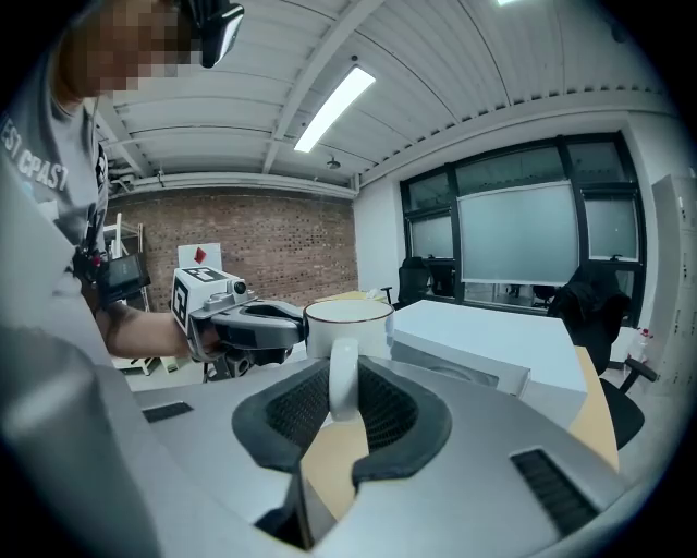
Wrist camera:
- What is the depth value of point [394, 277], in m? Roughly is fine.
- 2.94 meters
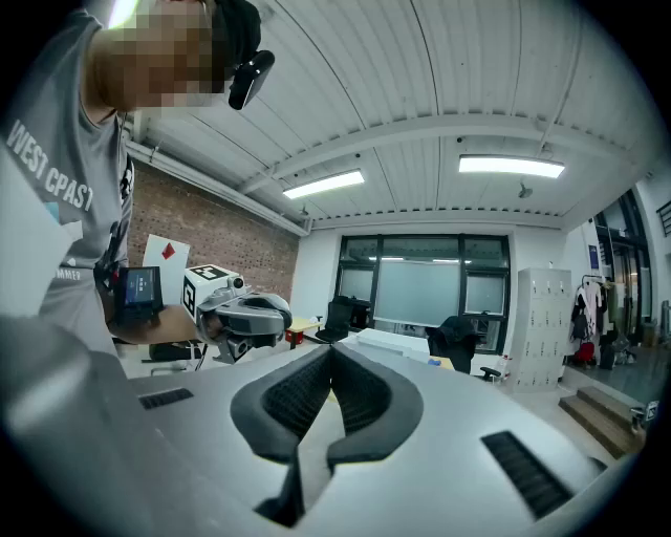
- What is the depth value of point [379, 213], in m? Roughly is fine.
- 3.07 meters
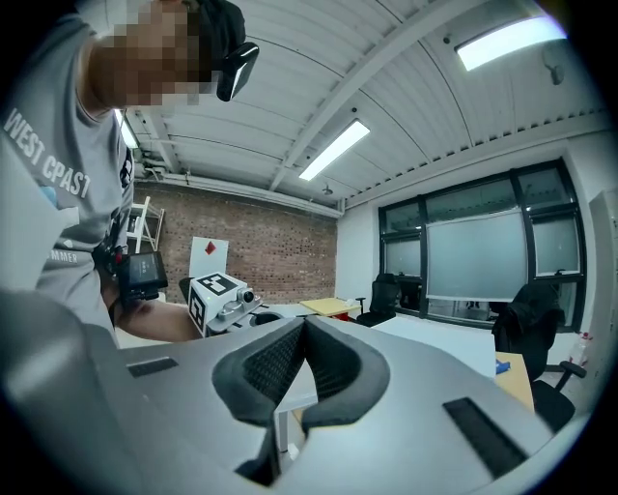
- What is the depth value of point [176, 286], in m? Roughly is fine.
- 2.17 meters
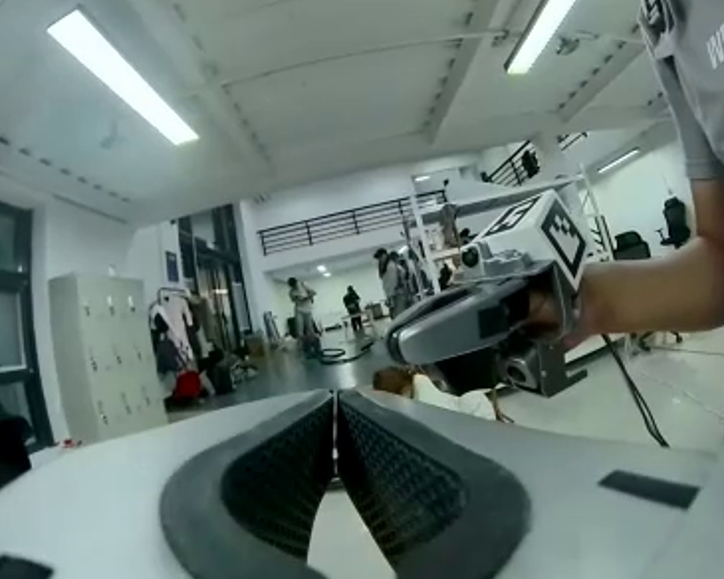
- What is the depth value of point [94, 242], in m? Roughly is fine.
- 2.42 meters
